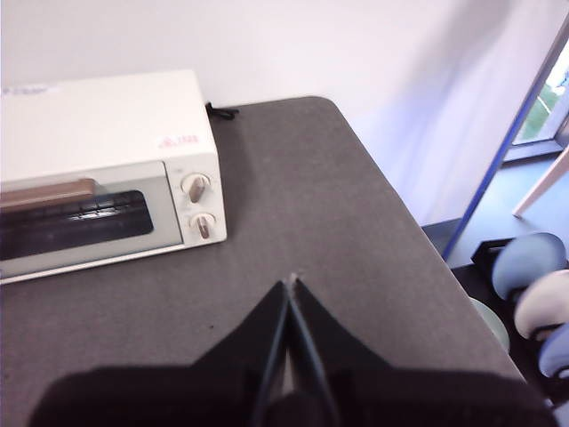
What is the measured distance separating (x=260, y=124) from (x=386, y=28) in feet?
1.174

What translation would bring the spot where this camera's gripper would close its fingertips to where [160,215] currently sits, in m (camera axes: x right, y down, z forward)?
(-0.176, -0.021, 0.405)

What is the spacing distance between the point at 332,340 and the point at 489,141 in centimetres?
144.0

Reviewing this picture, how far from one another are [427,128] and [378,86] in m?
0.265

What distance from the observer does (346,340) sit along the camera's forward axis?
0.091 m

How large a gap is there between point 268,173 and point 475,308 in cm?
41.7

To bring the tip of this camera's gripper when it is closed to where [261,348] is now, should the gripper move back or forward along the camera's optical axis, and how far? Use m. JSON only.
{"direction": "back", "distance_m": 0.048}

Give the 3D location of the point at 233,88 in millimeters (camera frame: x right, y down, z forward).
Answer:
(-129, -274, 890)

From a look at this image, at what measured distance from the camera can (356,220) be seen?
69.7 centimetres

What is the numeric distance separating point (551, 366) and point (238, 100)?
91.3cm

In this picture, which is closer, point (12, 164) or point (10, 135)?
point (12, 164)

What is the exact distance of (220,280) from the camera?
595 mm

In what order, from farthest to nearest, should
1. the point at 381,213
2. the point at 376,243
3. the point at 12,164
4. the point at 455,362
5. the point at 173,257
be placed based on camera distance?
the point at 381,213
the point at 376,243
the point at 173,257
the point at 455,362
the point at 12,164

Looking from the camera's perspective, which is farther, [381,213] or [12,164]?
[381,213]

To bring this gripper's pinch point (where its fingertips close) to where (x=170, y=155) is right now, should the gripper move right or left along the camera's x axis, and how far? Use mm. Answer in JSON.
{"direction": "left", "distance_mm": 143}

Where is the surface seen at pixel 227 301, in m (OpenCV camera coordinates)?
(-0.092, 0.127, 0.574)

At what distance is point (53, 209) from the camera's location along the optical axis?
19.68 inches

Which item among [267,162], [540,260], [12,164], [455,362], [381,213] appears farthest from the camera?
[540,260]

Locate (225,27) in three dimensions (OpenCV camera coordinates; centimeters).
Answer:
(-12.9, -36.1, 78.5)

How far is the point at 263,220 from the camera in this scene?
683 mm

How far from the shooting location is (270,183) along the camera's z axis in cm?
74.4

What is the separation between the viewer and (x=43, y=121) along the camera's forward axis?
50.9cm

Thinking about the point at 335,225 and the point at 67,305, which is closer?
the point at 67,305

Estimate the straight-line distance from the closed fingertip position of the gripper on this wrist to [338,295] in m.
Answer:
0.475

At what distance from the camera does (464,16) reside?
0.942 meters

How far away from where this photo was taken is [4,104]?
1.729 ft

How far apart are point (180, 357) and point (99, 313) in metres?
0.131
